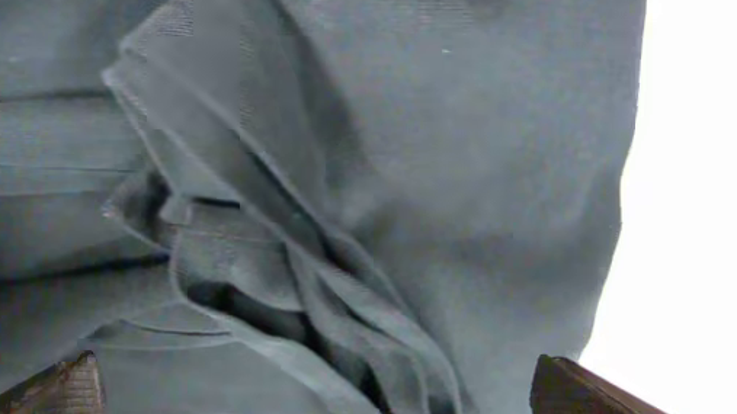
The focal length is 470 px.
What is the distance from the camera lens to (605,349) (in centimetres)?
21.3

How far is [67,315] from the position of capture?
161 millimetres

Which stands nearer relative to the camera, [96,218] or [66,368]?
[66,368]

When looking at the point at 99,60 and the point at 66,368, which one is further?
the point at 99,60

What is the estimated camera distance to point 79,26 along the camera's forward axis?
0.137 m

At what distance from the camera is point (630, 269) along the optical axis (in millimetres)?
196

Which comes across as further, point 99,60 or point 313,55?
point 99,60

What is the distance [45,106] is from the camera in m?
0.138

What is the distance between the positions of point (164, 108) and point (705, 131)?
178 millimetres

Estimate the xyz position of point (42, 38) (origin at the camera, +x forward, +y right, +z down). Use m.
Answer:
(0.138, -0.102, -0.053)

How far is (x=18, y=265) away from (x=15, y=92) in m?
0.064

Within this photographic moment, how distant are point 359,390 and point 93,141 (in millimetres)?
123

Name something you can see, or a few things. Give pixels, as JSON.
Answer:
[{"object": "bunched ridge", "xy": [290, 278]}]

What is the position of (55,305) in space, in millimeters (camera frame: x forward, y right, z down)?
(163, -114, 36)

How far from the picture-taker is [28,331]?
0.534 feet

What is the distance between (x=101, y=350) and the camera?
175mm

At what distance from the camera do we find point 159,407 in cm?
19.8
